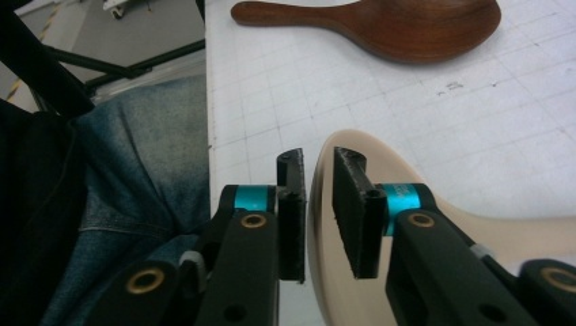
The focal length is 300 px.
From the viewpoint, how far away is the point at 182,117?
333mm

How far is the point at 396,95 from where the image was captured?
18.7 centimetres

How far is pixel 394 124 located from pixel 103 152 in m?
0.308

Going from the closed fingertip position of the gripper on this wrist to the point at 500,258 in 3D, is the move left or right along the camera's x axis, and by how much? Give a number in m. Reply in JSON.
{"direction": "right", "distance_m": 0.069}

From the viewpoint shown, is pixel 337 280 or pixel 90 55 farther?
pixel 90 55

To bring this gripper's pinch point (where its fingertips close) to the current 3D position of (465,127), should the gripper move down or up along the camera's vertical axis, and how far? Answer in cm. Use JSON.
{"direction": "up", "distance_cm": 2.6}

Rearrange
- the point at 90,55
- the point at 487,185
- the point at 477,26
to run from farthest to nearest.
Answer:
1. the point at 90,55
2. the point at 477,26
3. the point at 487,185

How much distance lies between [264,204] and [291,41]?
0.201 metres

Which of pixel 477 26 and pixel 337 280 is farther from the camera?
pixel 477 26

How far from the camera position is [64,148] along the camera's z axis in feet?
0.961

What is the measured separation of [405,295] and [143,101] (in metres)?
0.355

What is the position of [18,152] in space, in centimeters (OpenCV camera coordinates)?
(-23.9, -0.8, 25.9)

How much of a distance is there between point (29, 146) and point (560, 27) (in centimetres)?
41.8

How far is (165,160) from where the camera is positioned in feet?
1.078

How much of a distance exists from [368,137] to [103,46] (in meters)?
2.080

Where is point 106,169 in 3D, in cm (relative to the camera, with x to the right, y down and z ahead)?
(-19.7, 0.7, 31.7)

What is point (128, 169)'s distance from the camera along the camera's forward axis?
32.4 centimetres

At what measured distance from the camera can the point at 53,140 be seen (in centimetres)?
28.8

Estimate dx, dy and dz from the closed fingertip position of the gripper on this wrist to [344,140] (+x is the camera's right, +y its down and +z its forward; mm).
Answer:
(24, -19, 61)

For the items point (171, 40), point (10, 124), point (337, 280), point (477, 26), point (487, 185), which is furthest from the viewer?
point (171, 40)

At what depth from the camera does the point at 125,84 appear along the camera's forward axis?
4.847 ft

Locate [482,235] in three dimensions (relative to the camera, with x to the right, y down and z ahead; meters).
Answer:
(0.077, 0.029, 0.117)

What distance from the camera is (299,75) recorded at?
22.1 centimetres

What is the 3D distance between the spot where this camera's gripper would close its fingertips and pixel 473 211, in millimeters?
86

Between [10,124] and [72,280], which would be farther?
[10,124]

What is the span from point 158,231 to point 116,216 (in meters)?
0.047

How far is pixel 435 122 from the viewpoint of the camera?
0.170 metres
